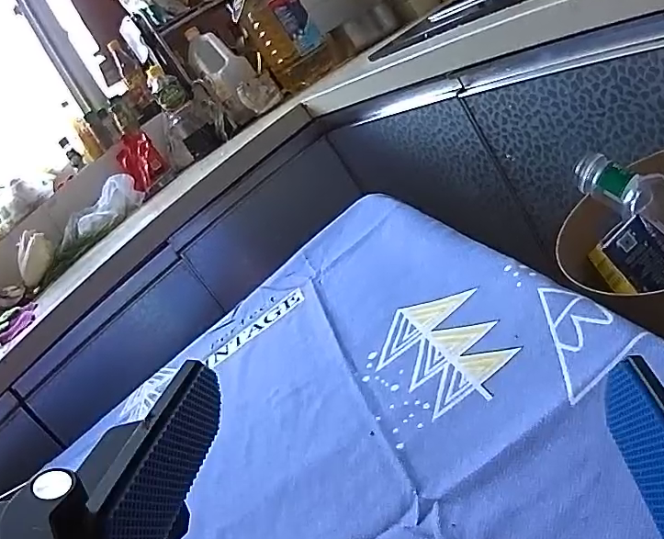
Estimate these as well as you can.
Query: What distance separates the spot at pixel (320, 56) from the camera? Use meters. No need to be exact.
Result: Approximately 1.25 meters
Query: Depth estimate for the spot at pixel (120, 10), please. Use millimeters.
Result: Approximately 1427 millimeters
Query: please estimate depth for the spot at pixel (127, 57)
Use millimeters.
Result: Approximately 1406 millimeters
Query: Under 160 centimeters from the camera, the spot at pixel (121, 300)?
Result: Yes
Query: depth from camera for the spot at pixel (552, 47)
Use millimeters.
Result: Approximately 591 millimeters
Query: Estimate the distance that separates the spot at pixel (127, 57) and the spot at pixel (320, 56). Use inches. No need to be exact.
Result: Approximately 22 inches
